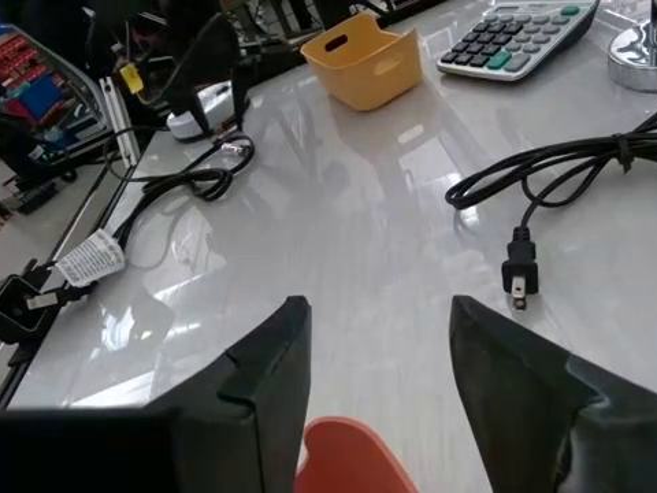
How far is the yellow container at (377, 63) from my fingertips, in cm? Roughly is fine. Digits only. 41
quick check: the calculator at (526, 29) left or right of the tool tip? right
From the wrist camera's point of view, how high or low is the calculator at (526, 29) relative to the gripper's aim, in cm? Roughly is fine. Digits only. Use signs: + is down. -10
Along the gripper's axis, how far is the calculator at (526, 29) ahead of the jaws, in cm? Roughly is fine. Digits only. 40
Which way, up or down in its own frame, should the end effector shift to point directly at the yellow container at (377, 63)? up
